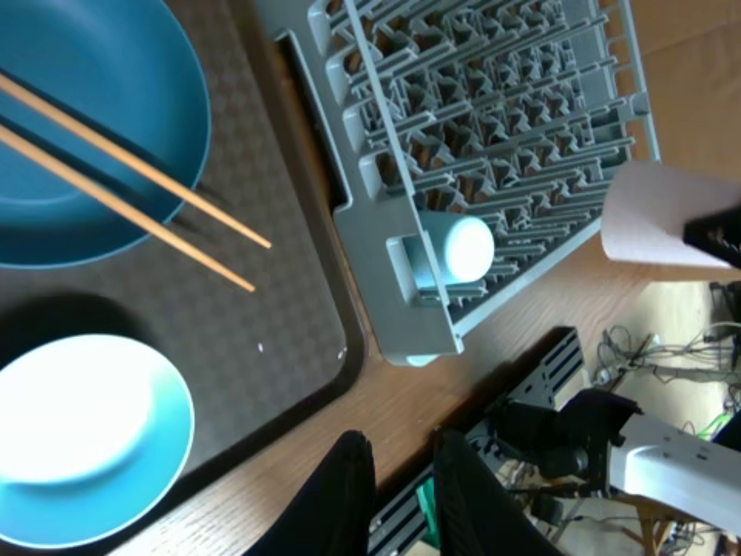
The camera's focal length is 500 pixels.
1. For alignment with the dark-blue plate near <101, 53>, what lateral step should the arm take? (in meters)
Left: 0.199 m
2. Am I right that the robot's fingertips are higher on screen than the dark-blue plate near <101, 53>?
No
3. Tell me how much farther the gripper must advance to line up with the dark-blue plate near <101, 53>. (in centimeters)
29.4 cm
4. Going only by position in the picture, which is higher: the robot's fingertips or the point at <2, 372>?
The point at <2, 372>
